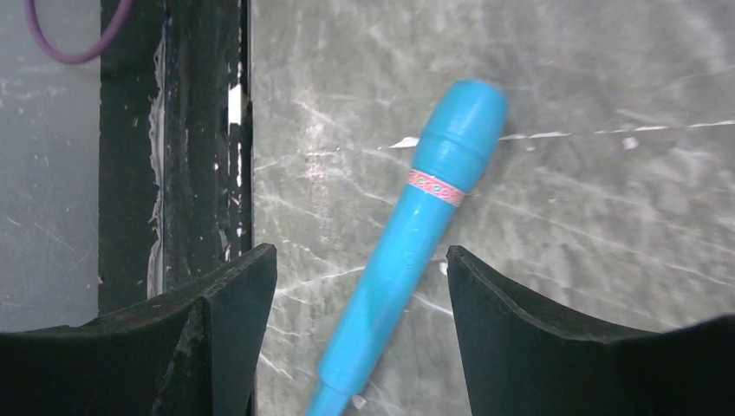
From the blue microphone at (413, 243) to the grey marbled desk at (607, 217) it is 5.0 in.
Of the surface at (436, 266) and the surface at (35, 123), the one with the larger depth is the surface at (35, 123).
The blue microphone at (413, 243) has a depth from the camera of 8.7 in.
